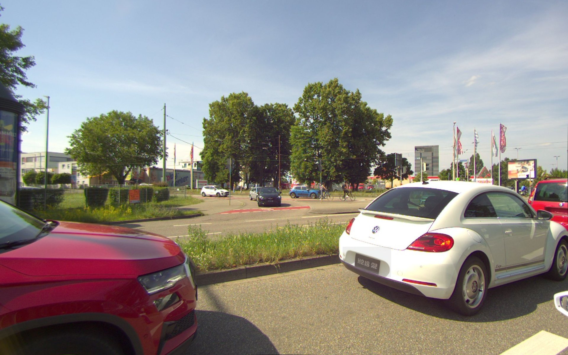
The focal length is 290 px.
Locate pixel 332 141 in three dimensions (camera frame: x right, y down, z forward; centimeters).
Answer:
(915, -713, 5709)

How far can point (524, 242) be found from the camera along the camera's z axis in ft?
13.3

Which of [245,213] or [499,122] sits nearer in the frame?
[245,213]

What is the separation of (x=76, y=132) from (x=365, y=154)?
2748 inches

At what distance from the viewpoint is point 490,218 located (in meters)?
3.72

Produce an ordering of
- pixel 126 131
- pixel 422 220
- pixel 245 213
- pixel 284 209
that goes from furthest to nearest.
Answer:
pixel 126 131, pixel 284 209, pixel 245 213, pixel 422 220

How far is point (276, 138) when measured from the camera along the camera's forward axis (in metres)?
69.0

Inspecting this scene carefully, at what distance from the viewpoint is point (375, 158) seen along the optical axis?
210ft

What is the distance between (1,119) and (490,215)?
47.4 feet

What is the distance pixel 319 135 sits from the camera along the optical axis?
56767 mm

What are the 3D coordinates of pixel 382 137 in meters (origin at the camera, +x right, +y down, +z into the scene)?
(21.34, -9.02, 64.72)

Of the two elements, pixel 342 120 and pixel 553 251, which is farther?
pixel 342 120

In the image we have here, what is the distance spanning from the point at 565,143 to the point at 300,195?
5129 cm

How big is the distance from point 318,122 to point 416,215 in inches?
2263

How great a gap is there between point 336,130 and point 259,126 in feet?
67.1

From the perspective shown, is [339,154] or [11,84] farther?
[339,154]

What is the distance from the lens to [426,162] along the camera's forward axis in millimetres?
21147

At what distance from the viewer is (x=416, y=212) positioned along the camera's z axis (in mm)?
3499

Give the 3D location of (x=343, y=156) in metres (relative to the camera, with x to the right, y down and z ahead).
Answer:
(12.07, -4.77, 61.50)

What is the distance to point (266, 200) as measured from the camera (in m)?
21.9

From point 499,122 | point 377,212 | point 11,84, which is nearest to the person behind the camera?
point 377,212

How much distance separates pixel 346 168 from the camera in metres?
60.6

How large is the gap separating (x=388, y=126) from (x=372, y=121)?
12.3ft
